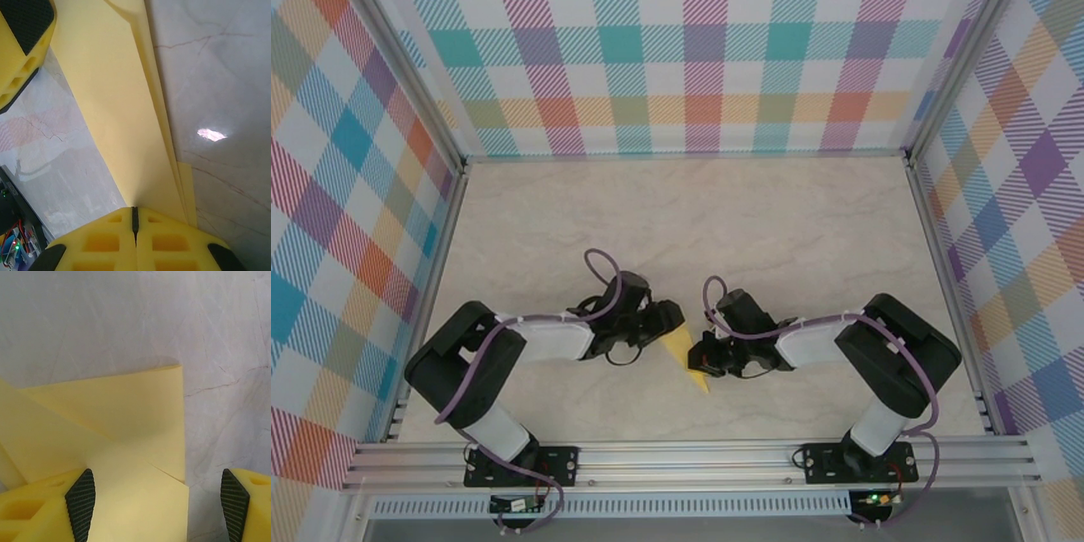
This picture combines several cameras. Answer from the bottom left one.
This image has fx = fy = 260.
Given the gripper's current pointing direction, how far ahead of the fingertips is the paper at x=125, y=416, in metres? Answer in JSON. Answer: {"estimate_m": 0.018}
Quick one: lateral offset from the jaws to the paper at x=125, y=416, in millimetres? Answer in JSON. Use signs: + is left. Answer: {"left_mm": 12}
